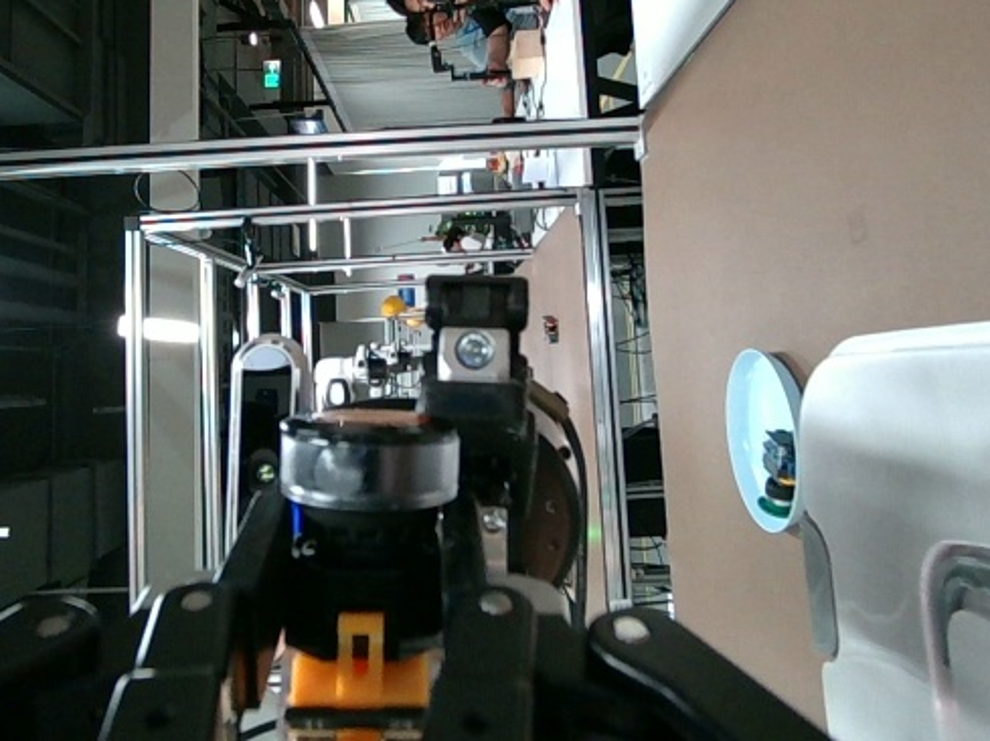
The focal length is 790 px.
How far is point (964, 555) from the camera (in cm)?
26.5
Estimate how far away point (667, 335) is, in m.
1.230
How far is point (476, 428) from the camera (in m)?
0.242
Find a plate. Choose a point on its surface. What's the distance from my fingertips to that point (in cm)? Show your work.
Where the fingertips would meet: at (370, 543), depth ≈ 16.4 cm
Plate: at (762, 385), depth ≈ 80.2 cm
Ahead = object depth − fingertip depth = 80.2 − 16.4 = 63.8 cm
Right of the fingertips ≈ 36.0 cm
Down from the fingertips ≈ 7.1 cm
Total distance = √(ahead² + right² + down²) = √(63.8² + 36.0² + 7.1²) = 73.6 cm
